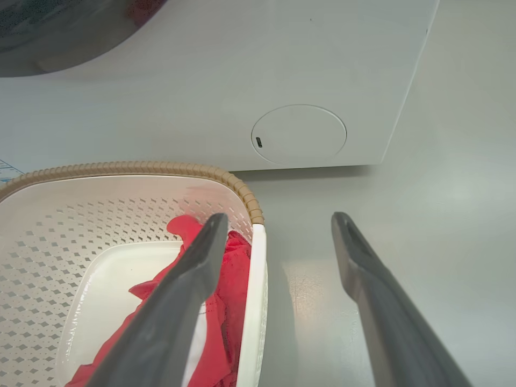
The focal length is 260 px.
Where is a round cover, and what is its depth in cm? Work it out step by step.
Position in the image: (299, 135)
Opposite edges: (251, 137), (345, 129)
Size in the image = sqrt((345 - 251)^2 + (137 - 129)^2) = 94 px
True size: about 11.4 cm
Depth = focal length * true size / size in the image = 260 * 11.4 / 94 = 31.5 cm
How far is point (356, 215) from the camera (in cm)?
35.9
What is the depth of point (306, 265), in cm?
33.2
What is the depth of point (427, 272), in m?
0.31
